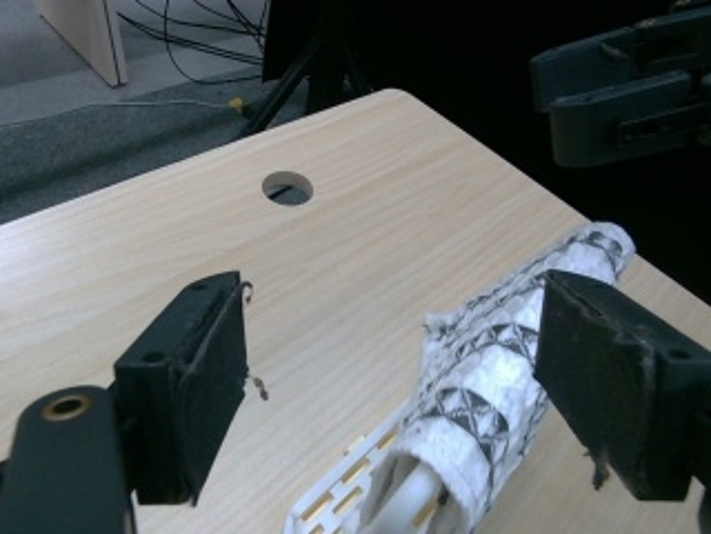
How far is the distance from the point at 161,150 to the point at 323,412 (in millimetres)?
1267

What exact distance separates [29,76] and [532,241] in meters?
1.638

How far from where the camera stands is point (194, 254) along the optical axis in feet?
1.286

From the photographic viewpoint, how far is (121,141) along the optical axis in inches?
54.10

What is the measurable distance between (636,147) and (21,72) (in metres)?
1.825

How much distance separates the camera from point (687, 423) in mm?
67

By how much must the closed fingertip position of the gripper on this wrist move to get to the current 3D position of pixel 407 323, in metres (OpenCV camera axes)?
(0.032, 0.038, 0.275)

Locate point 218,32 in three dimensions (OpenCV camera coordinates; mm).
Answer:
(-531, -912, 1868)

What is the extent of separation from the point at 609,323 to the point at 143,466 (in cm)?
7.5

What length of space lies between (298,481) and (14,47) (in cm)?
184.9

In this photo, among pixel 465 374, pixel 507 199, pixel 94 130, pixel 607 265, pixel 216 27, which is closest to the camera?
pixel 465 374

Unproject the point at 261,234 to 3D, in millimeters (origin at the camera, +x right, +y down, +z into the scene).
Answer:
(-82, -28, 420)

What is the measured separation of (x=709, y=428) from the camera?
0.211ft

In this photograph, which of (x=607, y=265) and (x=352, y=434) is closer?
(x=607, y=265)

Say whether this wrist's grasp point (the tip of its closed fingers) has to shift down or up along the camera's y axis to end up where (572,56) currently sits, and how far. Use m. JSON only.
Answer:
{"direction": "up", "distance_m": 0.095}

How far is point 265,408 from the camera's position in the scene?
1.056 feet

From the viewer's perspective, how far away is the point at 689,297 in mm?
474

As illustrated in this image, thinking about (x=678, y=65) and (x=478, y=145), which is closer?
(x=678, y=65)

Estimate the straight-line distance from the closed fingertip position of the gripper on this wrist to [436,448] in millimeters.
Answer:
41

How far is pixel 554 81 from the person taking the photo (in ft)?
0.675

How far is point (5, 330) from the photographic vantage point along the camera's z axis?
0.321 m

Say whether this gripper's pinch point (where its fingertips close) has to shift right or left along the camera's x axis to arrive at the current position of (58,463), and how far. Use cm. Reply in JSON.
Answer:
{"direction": "left", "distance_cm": 4.4}

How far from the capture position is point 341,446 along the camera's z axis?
1.036 ft

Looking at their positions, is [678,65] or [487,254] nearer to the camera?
[678,65]

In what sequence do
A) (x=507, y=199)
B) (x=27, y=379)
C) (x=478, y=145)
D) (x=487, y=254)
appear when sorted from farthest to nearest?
(x=478, y=145) → (x=507, y=199) → (x=487, y=254) → (x=27, y=379)

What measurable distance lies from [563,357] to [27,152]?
1.528m

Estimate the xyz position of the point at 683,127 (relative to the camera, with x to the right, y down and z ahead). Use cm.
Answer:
(10.5, -4.5, 15.3)
